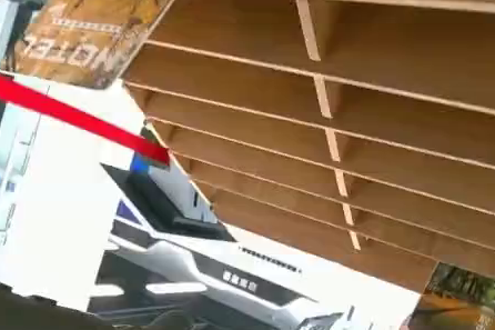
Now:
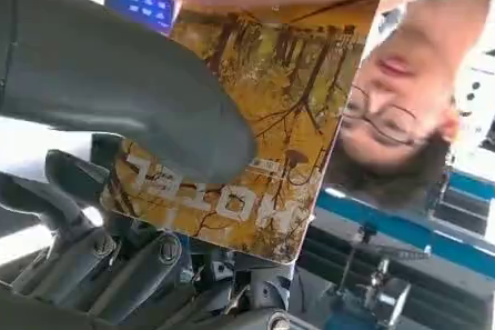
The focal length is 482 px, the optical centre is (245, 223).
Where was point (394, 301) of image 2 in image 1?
out of view
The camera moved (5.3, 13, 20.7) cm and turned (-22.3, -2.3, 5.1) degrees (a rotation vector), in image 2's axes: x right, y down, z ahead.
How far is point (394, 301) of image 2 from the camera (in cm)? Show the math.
Match in image 1: out of view, so can't triangulate
Estimated depth ≈ 205.0 cm
